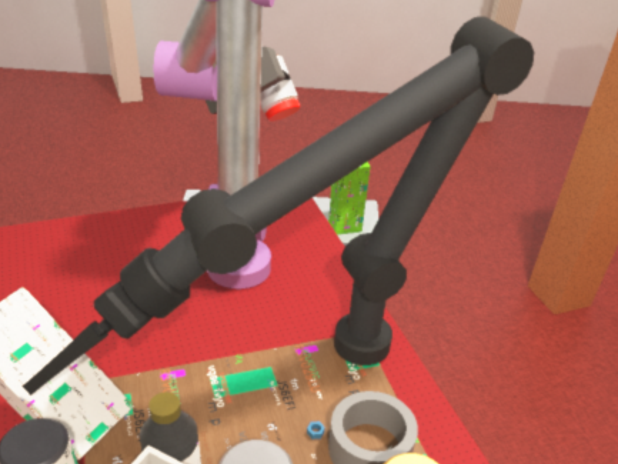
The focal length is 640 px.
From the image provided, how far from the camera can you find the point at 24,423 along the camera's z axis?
2.072ft

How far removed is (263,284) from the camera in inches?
39.92

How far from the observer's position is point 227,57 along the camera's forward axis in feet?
2.79

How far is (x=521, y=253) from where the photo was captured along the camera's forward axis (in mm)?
2682

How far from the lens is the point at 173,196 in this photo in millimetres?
2897

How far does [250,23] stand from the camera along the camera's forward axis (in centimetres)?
83.5

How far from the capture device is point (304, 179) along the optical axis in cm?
66.0
